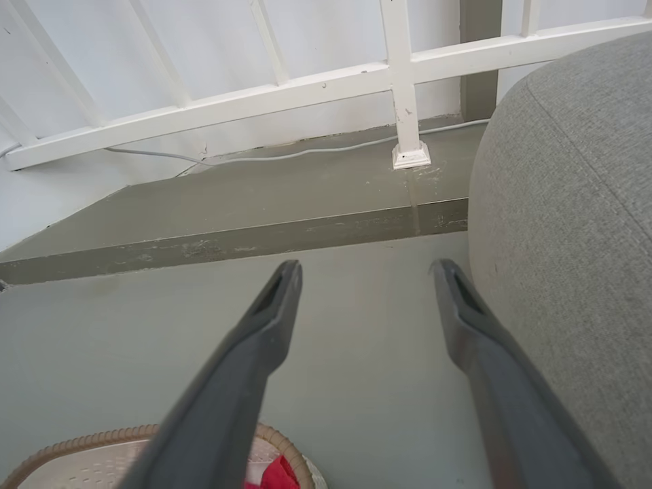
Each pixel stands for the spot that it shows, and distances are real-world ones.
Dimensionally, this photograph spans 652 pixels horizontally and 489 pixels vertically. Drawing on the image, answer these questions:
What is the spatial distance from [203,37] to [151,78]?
177 millimetres

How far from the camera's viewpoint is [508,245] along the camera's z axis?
0.219m

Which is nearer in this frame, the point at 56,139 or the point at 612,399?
the point at 612,399

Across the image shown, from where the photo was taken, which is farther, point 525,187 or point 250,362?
point 525,187

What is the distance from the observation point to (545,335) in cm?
17.0

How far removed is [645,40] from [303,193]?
0.526 meters

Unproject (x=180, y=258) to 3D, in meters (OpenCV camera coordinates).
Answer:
(-0.293, 0.028, 0.695)

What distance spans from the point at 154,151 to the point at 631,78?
36.62 inches

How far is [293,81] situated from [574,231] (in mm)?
525

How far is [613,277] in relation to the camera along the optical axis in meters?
0.131

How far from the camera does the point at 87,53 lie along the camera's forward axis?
2.463ft

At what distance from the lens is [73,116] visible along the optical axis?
77.1 centimetres

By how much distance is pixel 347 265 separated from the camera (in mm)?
581

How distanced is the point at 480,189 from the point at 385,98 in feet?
1.827

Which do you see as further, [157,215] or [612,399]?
[157,215]

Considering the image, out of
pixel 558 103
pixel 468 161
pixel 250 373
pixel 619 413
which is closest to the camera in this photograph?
pixel 250 373

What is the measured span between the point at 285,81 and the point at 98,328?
56.3 centimetres

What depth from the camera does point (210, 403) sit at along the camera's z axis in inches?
2.60

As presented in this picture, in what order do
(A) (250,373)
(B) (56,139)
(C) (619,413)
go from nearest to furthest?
(A) (250,373) → (C) (619,413) → (B) (56,139)

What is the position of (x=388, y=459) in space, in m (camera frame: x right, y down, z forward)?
(0.069, 0.236, 0.356)

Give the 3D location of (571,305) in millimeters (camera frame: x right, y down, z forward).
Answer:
(120, 30, 151)

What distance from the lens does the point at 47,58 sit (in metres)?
0.580

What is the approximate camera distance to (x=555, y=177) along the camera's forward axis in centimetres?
18.0
